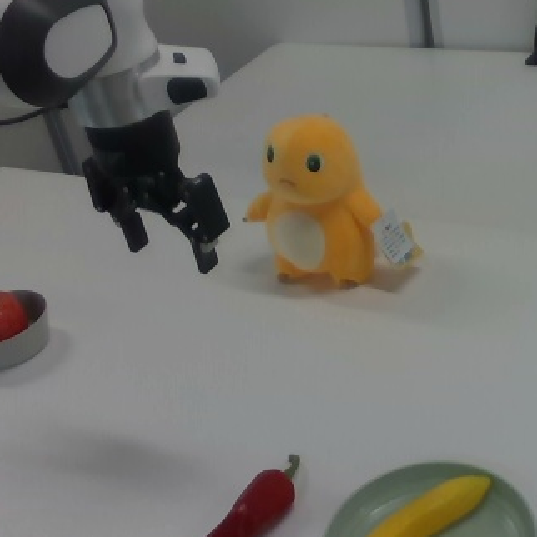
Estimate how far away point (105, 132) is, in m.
0.88
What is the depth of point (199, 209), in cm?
91.0
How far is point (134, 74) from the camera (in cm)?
84.5
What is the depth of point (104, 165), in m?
0.90
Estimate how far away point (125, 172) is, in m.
0.90
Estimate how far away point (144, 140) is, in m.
0.89
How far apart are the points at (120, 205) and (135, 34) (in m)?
0.19
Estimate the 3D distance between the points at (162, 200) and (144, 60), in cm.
13.8
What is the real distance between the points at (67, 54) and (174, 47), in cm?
15.7
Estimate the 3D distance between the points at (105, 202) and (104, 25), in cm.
24.7
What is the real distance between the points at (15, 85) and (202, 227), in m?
0.23
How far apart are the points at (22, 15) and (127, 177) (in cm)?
20.3
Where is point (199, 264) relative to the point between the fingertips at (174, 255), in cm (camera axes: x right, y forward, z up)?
3.2, -3.6, -0.8
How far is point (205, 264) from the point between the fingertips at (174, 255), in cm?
5.2
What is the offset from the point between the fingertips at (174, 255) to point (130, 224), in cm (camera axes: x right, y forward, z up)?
-4.3, 0.1, 3.1
